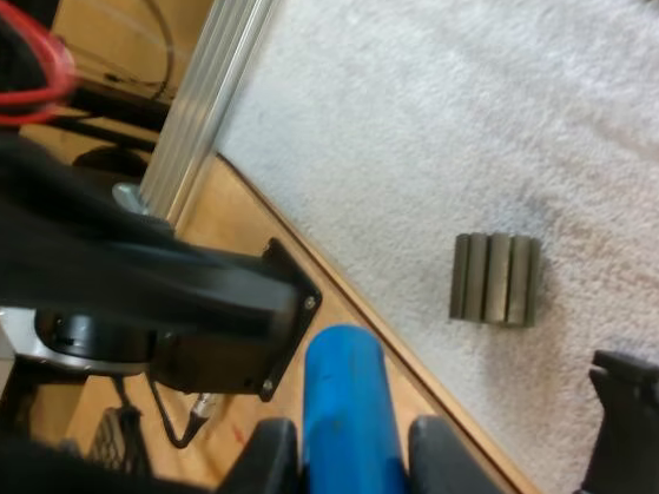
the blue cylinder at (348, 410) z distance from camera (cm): 10.9
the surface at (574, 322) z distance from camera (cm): 32.7
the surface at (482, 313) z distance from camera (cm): 33.1
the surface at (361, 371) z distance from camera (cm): 12.1
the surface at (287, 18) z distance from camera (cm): 56.2
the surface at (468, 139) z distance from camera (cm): 39.5
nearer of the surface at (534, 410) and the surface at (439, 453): surface at (439, 453)
